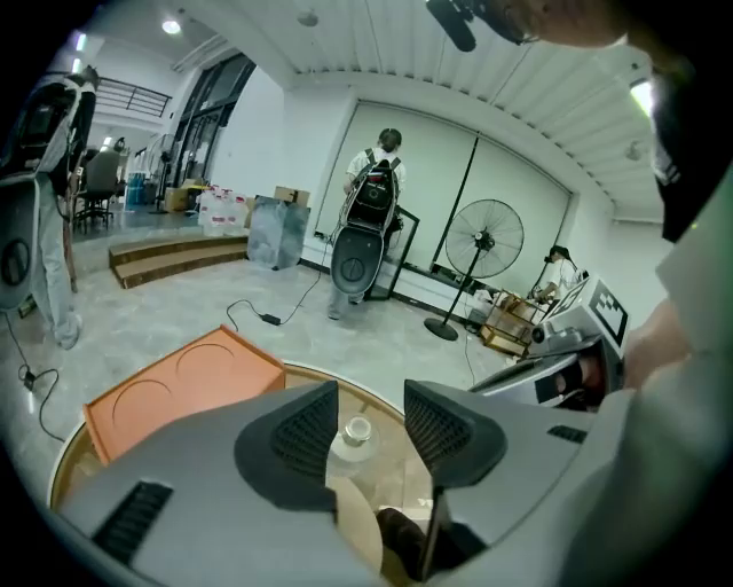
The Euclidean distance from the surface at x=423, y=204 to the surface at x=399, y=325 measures 159 cm.
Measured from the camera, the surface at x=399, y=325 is 168 cm away.
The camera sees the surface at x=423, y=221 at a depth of 216 cm.
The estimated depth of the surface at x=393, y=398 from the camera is 85 cm.
